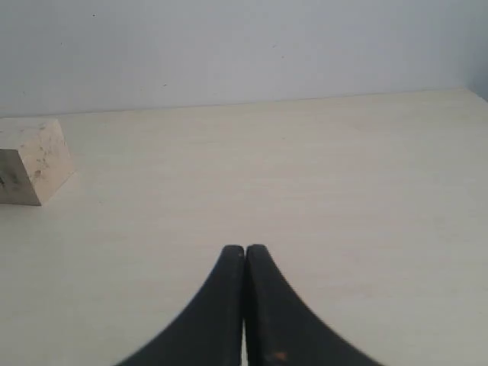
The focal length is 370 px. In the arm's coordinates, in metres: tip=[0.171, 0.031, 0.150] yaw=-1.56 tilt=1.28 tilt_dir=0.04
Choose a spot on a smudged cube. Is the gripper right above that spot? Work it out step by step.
Smudged cube: at (33, 162)
Spot straight below the gripper: below the picture
Gap right in the picture ≈ -0.249 m
Gap up in the picture ≈ 0.274 m
Picture right, in the arm's axes = (cos(yaw), sin(yaw)) = (cos(-1.56), sin(-1.56)) = (0.011, -1.000)
Picture up, in the arm's axes = (-sin(yaw), cos(yaw)) = (1.000, 0.011)
Move = gap right * picture right + gap up * picture up = -0.249 * (0.011, -1.000) + 0.274 * (1.000, 0.011) = (0.271, 0.252) m
Target = tip + move = (0.171, 0.031) + (0.271, 0.252) = (0.442, 0.283) m
Distance to move = sqrt(0.271^2 + 0.252^2) = 0.370 m
Lined up (within 0.02 m)? 0.370 >= 0.02, so no
